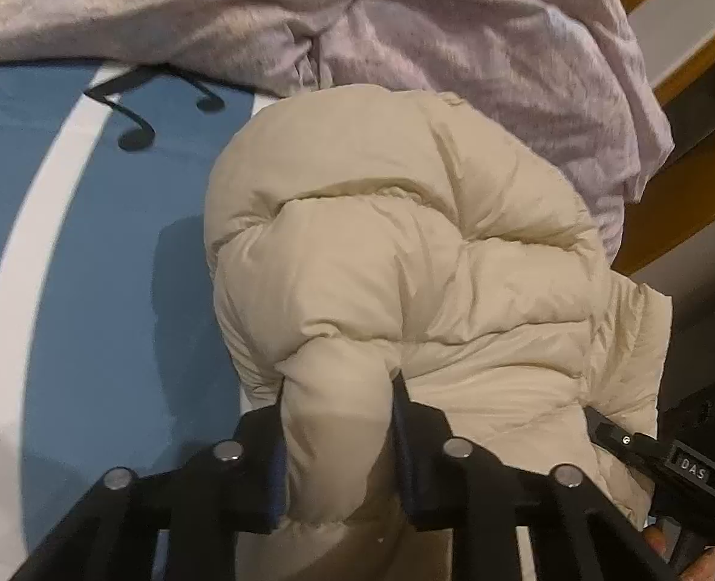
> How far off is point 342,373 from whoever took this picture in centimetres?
9.6
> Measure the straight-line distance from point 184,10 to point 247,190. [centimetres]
19.1
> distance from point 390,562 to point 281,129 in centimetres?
14.8
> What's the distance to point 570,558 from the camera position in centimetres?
4.7
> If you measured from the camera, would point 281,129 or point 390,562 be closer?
point 390,562
